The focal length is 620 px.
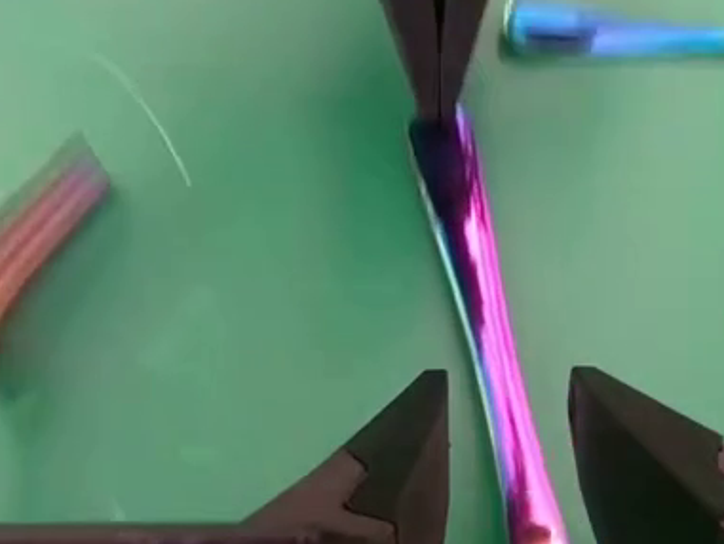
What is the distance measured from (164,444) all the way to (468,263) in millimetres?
83

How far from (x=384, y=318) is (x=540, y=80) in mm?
88

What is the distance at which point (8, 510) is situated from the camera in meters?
0.139

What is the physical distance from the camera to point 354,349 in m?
0.150

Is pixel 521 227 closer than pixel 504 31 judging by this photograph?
Yes

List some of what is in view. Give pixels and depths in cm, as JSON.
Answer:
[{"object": "small reddish strip", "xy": [12, 257], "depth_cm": 16.1}]

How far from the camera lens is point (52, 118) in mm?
177

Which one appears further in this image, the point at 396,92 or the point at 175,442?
the point at 396,92

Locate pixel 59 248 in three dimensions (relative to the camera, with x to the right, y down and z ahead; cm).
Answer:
(-7.3, -0.6, 16.3)

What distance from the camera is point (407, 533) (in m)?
0.063

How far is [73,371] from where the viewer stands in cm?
15.0

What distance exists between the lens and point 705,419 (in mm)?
141

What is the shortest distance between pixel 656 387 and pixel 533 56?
10.4 centimetres

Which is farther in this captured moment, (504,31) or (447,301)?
(504,31)

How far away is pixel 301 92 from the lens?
0.179 m

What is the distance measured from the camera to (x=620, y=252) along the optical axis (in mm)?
159

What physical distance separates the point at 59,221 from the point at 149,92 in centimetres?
4.3

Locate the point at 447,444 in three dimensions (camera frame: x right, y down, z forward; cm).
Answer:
(1.3, 2.6, 9.1)
